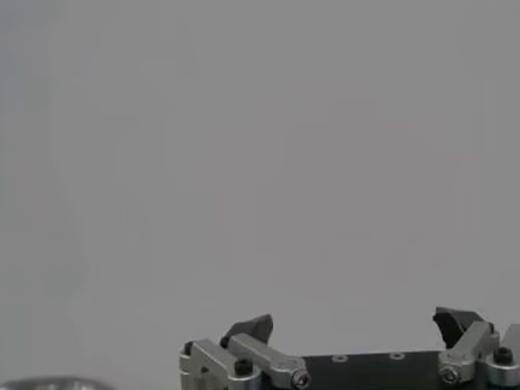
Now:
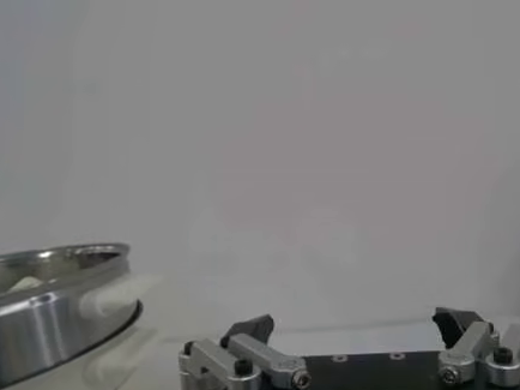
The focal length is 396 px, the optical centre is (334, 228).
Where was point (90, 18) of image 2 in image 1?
[133, 41]
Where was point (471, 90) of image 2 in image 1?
out of view
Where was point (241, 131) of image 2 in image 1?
[333, 190]
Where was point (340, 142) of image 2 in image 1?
[501, 207]
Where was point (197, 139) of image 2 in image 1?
[268, 203]
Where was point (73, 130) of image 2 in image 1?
[111, 191]
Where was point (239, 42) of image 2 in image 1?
[332, 53]
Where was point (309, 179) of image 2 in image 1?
[444, 268]
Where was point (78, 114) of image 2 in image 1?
[117, 170]
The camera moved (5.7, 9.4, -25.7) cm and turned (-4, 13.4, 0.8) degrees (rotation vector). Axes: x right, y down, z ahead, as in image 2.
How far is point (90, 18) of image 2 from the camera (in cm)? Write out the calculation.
Same point in image 1: (133, 41)
Lens distortion: small
Without the rotation = (133, 41) rotated by (4, -13.4, -0.8) degrees = (-18, -27)
Disparity in x = -18 - 90 = -108 px
Pixels from centre = -18 - 334 = -352 px
Depth = (focal length × move right - pixels from centre × move ahead) / disparity = (396 × 5.7 - (-352) × (-25.7)) / (-108) = (2257.2 - 9046.4) / (-108) = -6789.2 / (-108) = 62.9 cm
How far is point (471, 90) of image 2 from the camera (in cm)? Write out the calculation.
Same point in image 1: out of view, so can't triangulate
Depth by eye ≈ 64.1 cm
